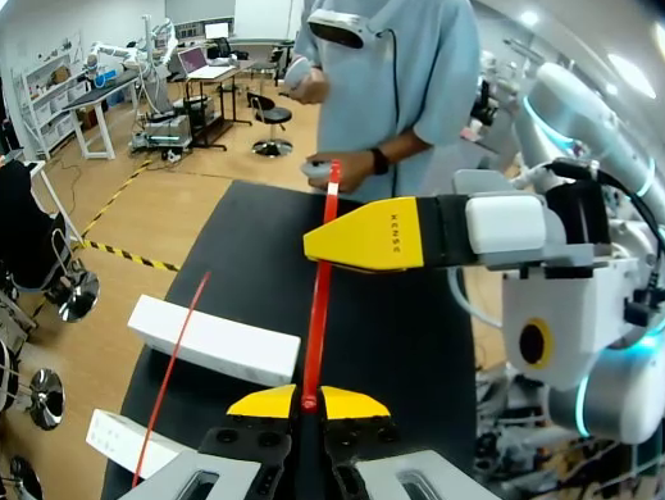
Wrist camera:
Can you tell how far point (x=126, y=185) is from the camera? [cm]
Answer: 182.0 cm.
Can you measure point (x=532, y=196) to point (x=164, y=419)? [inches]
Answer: 21.3 in.
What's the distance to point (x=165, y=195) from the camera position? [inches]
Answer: 70.7 in.
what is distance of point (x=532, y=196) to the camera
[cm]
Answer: 8.3 cm.
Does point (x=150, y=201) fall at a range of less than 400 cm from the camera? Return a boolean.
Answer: True
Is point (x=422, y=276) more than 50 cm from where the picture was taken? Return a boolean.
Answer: True
